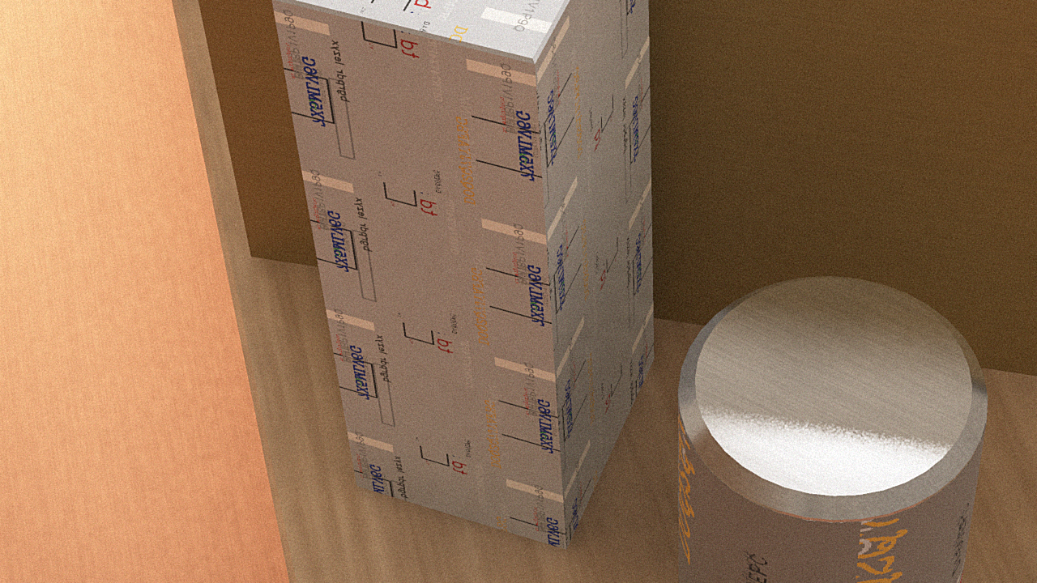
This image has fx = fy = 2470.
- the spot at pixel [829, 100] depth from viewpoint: 66.2 centimetres.
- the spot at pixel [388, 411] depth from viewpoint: 67.8 centimetres.
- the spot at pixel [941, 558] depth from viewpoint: 60.3 centimetres.
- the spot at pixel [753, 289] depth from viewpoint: 72.9 centimetres.
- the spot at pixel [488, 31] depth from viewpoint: 55.6 centimetres.
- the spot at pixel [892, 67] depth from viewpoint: 64.7 centimetres.
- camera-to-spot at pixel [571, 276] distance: 62.6 centimetres.
